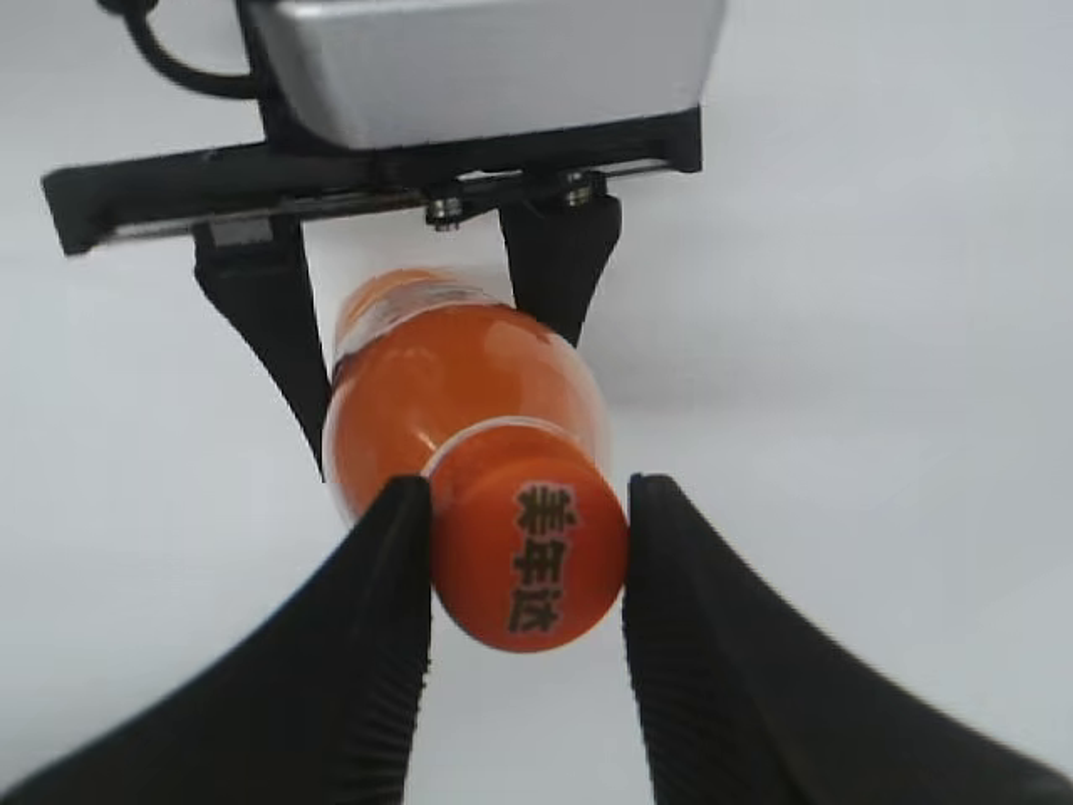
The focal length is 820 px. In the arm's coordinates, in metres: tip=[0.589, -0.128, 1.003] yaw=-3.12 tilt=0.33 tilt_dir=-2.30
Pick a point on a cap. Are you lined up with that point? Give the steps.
Cap: pixel (530, 537)
Going straight down, the gripper lands at: (532, 543)
Offset right in the image ≈ -0.003 m
Offset up in the image ≈ 0.004 m
Image right, in the arm's axes = (cos(yaw), sin(yaw)) = (cos(-3.12), sin(-3.12)) = (-1.000, -0.022)
Image up, in the arm's axes = (-sin(yaw), cos(yaw)) = (0.022, -1.000)
Move = offset right × image right + offset up × image up = -0.003 × (-1.000, -0.022) + 0.004 × (0.022, -1.000) = (0.003, -0.004) m
Goal = tip + move = (0.589, -0.128) + (0.003, -0.004) = (0.592, -0.132) m
Length of the move = √(0.003² + (-0.004)²) = 0.005 m
Lined up (within 0.02 m)? 0.005 < 0.02, so yes
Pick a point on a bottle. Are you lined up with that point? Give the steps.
Bottle: pixel (456, 389)
Going straight down, the gripper lands at: (532, 543)
Offset right in the image ≈ -0.006 m
Offset up in the image ≈ 0.016 m
Image right, in the arm's axes = (cos(yaw), sin(yaw)) = (cos(-3.12), sin(-3.12)) = (-1.000, -0.022)
Image up, in the arm's axes = (-sin(yaw), cos(yaw)) = (0.022, -1.000)
Move = offset right × image right + offset up × image up = -0.006 × (-1.000, -0.022) + 0.016 × (0.022, -1.000) = (0.006, -0.016) m
Goal = tip + move = (0.589, -0.128) + (0.006, -0.016) = (0.595, -0.144) m
Length of the move = √(0.006² + (-0.016)²) = 0.017 m
Lined up (within 0.02 m)? 0.017 < 0.02, so yes
